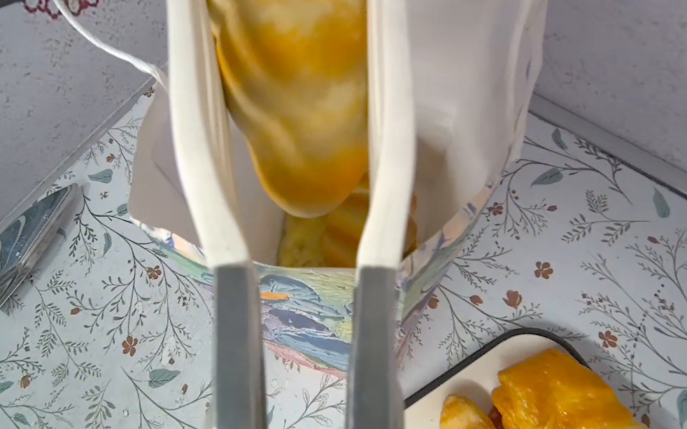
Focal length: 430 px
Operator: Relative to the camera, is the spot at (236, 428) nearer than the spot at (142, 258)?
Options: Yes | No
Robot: Yes
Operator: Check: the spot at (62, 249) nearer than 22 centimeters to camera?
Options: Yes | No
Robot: No
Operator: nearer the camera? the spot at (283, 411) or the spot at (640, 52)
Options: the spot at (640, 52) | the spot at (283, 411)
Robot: the spot at (283, 411)
